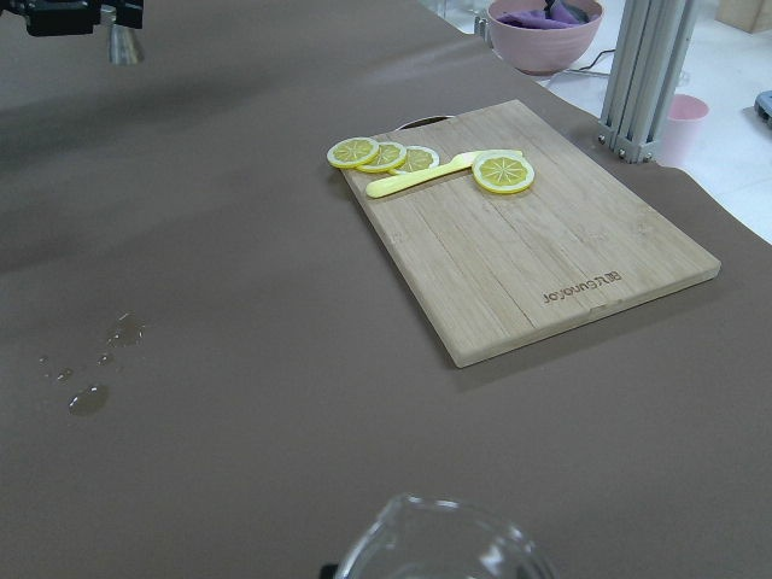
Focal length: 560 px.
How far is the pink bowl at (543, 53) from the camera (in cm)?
92.0
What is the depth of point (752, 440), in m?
0.36
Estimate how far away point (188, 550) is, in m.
0.34
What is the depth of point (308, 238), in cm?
54.2
